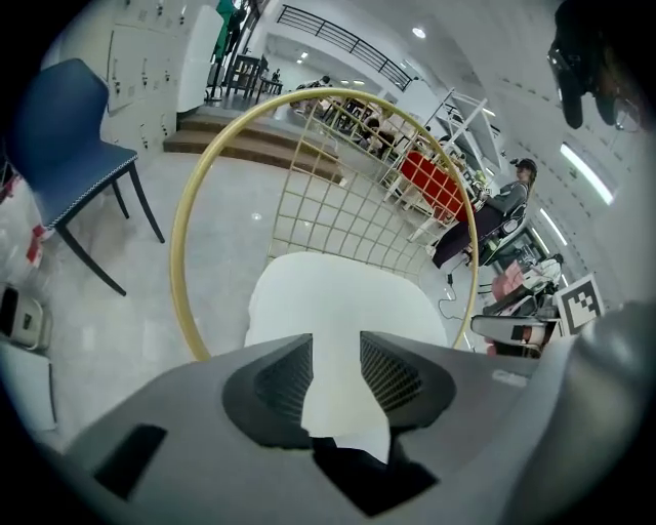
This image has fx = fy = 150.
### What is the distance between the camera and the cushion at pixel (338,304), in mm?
243 mm

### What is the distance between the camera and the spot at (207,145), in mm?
914 mm

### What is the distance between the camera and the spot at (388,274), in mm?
351 mm

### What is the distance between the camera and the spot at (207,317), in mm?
483 mm

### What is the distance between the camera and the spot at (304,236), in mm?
956 mm

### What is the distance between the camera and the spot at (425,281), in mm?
1325 mm

